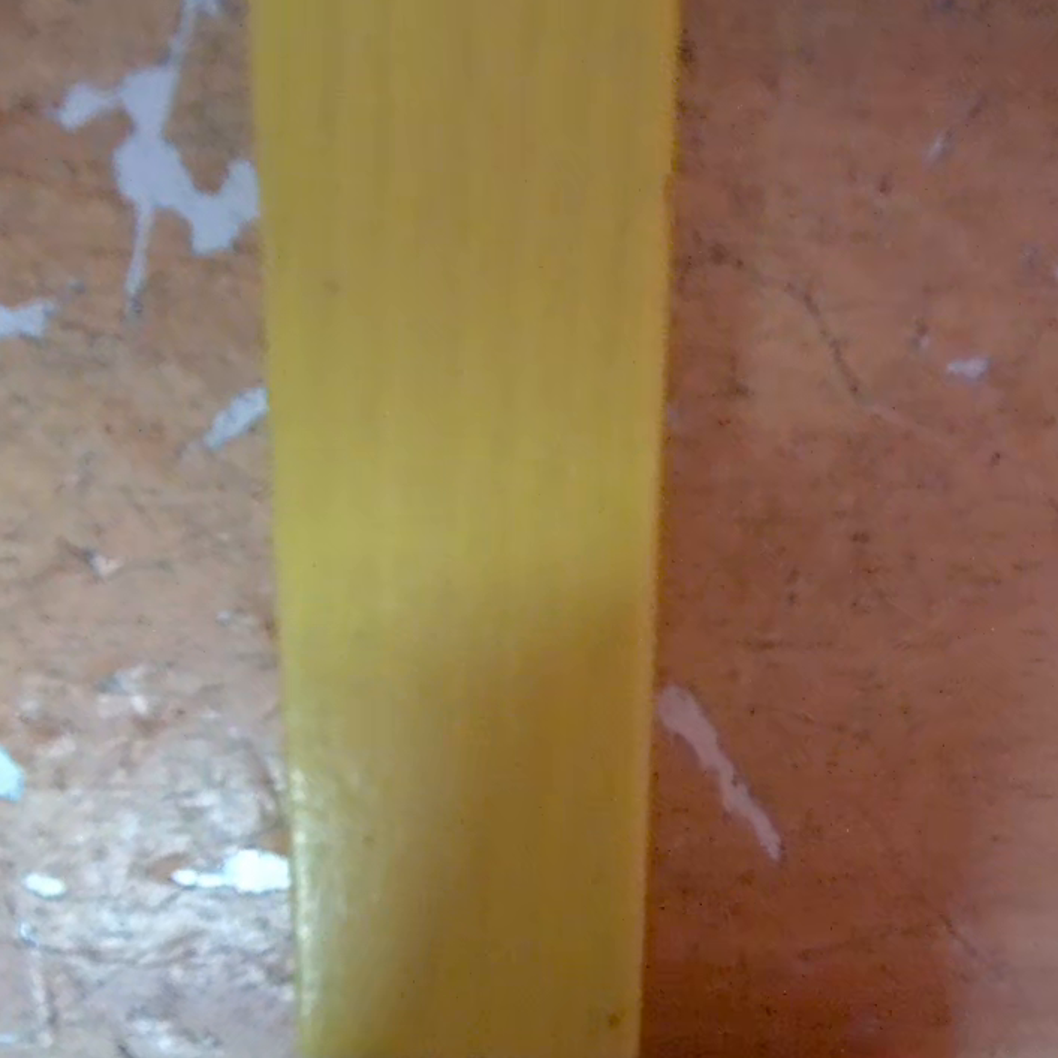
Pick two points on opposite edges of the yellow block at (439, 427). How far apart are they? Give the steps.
Actual span ≈ 3.0 cm
Endpoints: (271, 427), (660, 427)
Apparent span = 660 − 271 = 389 px
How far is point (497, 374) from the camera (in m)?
0.076
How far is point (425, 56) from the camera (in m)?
0.072
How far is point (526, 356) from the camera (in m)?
0.076
